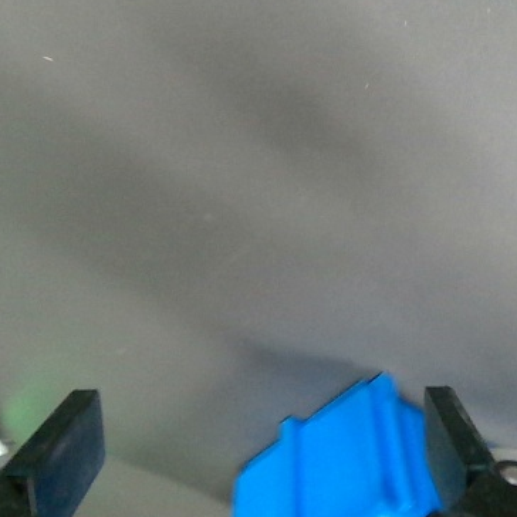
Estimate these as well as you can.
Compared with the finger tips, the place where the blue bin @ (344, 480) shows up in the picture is lower.
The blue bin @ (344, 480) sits 492 millimetres from the camera.
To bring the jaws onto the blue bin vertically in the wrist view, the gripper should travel 203 millimetres down.
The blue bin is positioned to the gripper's right.
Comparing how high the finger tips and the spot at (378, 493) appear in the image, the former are higher.
